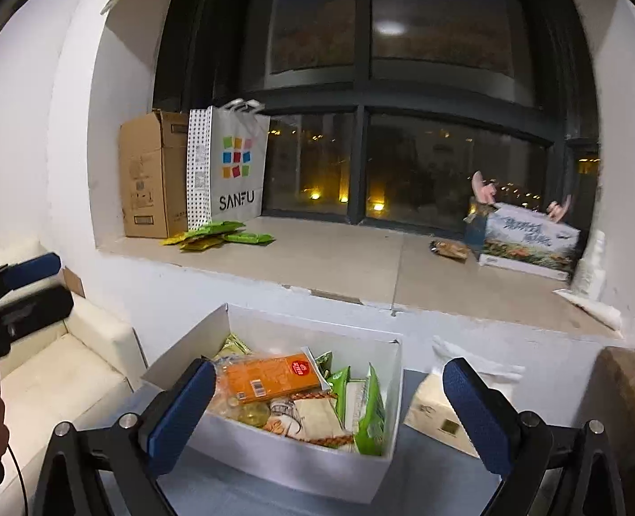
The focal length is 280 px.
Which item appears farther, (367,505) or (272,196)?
(272,196)

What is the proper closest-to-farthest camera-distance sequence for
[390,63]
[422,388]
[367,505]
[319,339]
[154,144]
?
[367,505], [422,388], [319,339], [154,144], [390,63]

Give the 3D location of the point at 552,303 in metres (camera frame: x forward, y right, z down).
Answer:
(0.426, 0.507, 0.084)

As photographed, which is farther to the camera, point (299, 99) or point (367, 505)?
point (299, 99)

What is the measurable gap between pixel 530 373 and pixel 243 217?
37.63 inches

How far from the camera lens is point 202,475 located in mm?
238

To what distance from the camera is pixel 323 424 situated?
26.5 cm

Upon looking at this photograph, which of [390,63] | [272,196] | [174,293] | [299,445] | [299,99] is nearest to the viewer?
[299,445]

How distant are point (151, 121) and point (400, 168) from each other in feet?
2.634

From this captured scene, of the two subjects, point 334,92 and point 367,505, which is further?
point 334,92

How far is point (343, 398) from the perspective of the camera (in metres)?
0.330

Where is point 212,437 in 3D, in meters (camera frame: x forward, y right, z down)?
(0.236, -0.117, 0.191)

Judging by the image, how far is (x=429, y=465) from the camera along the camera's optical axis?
25.8cm

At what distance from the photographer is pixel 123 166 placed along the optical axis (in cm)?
70.5

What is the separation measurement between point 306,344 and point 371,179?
0.687m

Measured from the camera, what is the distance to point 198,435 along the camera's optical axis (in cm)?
24.7

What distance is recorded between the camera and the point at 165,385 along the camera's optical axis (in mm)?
286

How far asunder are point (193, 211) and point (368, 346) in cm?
68.9

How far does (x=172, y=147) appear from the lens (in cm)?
69.2

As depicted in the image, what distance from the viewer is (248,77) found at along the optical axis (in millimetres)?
1045

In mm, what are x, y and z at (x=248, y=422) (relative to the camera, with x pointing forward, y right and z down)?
(265, -81, 184)

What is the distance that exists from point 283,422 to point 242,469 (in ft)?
0.296

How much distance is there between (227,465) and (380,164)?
0.917 metres
